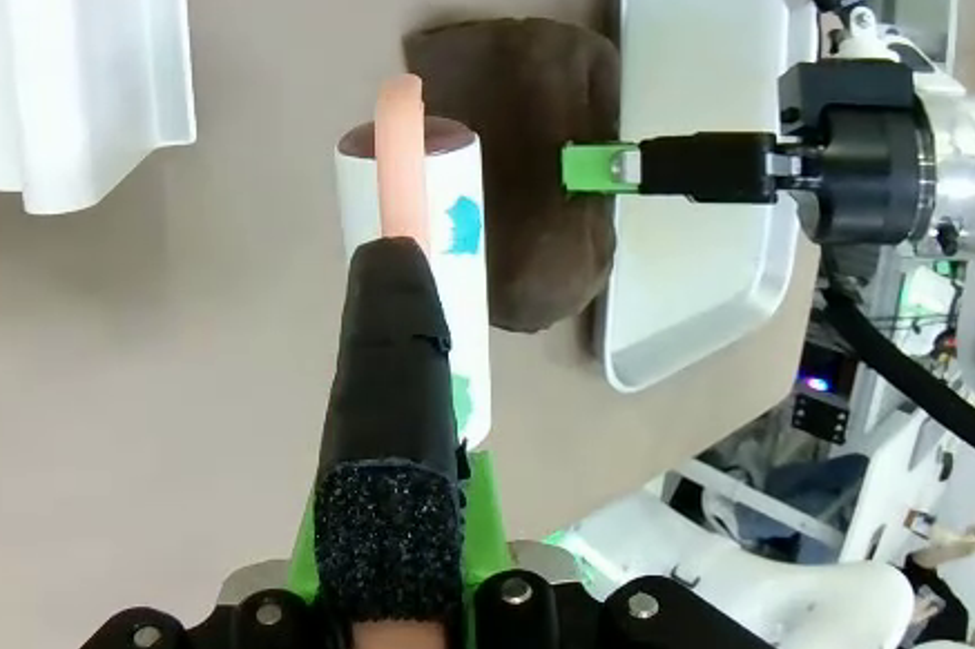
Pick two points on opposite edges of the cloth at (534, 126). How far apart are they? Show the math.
Real size: about 15.0 cm
Opposite edges: (500, 22), (590, 299)
Size in the image = sqrt((590 - 500)^2 + (299 - 22)^2) = 291 px
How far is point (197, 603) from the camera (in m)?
0.45
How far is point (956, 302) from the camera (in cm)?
168.6
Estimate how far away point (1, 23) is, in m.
0.24
